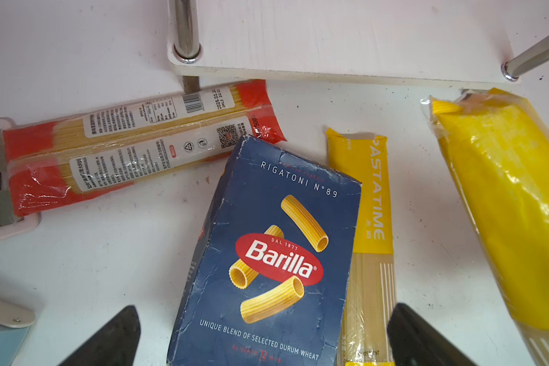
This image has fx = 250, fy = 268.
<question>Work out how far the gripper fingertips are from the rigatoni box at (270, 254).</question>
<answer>0.140 m</answer>
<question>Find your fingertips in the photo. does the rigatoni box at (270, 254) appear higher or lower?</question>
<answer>higher</answer>
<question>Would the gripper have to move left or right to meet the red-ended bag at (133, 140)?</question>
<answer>left</answer>
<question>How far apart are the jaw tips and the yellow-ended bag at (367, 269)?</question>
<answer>0.240 m</answer>
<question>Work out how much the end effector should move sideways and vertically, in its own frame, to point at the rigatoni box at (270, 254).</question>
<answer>0.010 m to the right, 0.075 m down</answer>
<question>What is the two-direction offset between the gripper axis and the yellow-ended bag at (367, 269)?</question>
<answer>0.125 m to the right, 0.133 m down</answer>
